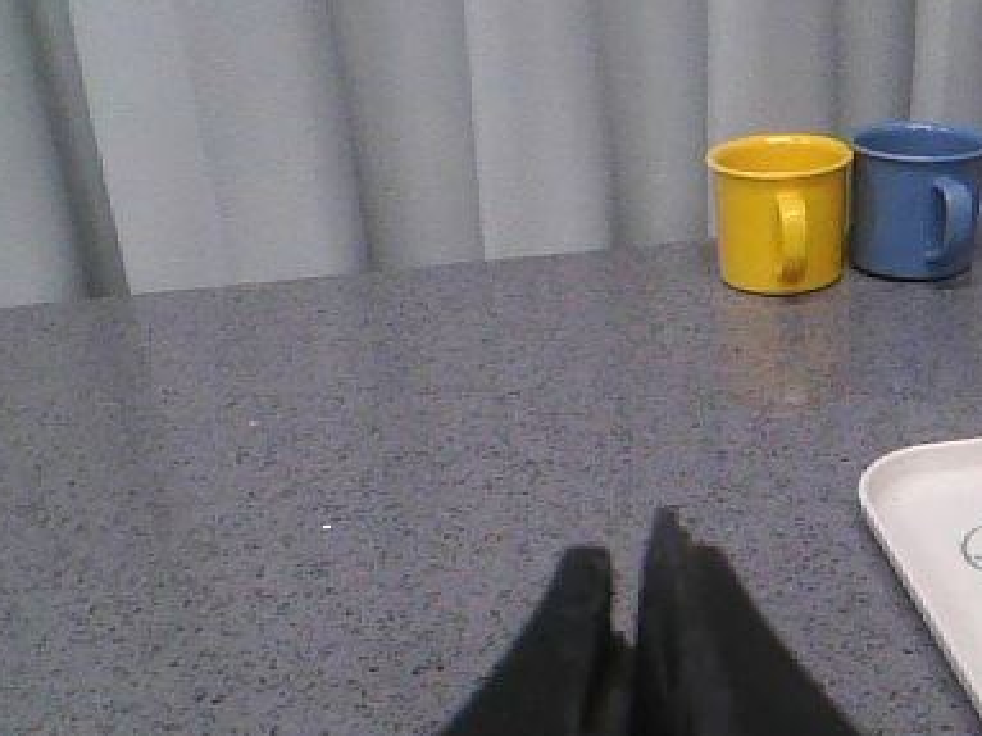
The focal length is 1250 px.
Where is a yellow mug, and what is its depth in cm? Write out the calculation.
Position in the image: (780, 185)
Opposite edges: (719, 214), (844, 214)
Apparent size = 844 − 719 = 125 px
Real size ≈ 6.5 cm
Depth = focal length × real size / apparent size = 1250 × 6.5 / 125 = 65.0 cm
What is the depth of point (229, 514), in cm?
48.5
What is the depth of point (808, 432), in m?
0.522
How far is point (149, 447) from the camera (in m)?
0.540
